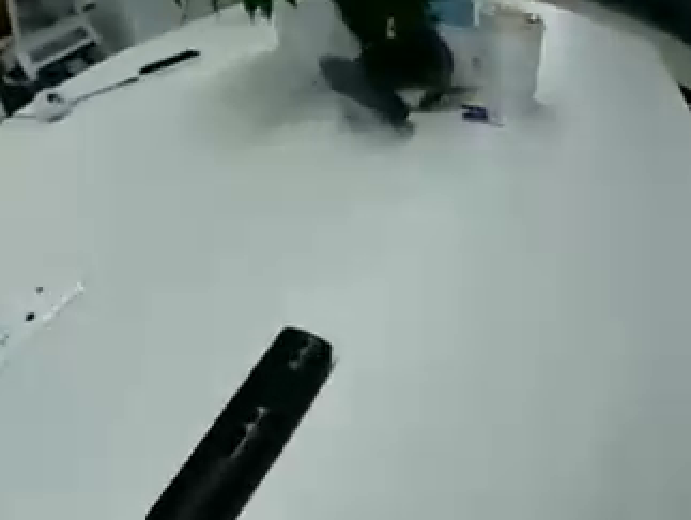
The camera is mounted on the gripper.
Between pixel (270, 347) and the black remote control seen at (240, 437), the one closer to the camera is the black remote control seen at (240, 437).
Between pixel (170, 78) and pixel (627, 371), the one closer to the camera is pixel (627, 371).
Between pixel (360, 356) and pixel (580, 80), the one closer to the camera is pixel (360, 356).
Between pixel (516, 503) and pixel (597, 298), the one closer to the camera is pixel (516, 503).
